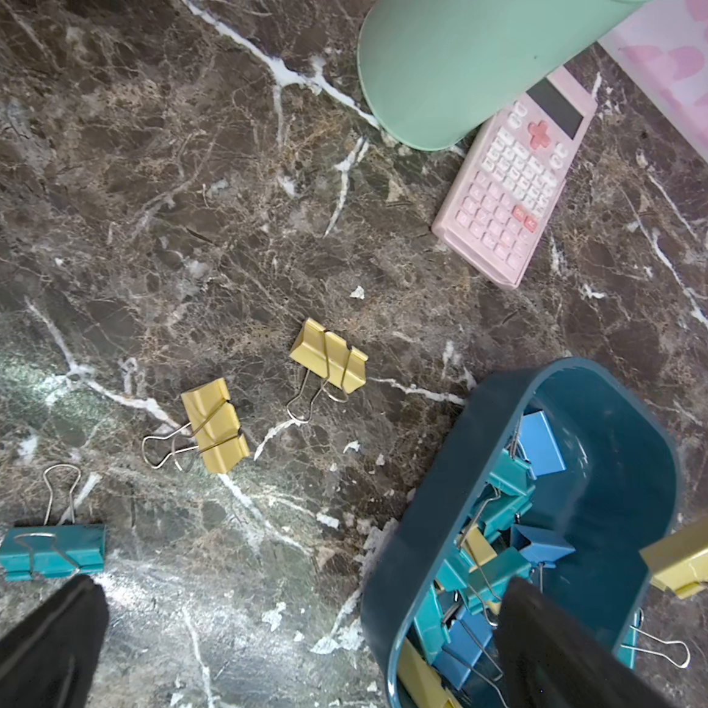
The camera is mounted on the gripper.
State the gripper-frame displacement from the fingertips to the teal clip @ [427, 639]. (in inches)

right: 3.6, down: 7.9 and forward: 4.4

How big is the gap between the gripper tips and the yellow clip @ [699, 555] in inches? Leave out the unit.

10.2

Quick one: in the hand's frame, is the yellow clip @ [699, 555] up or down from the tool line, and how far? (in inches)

down: 4.0

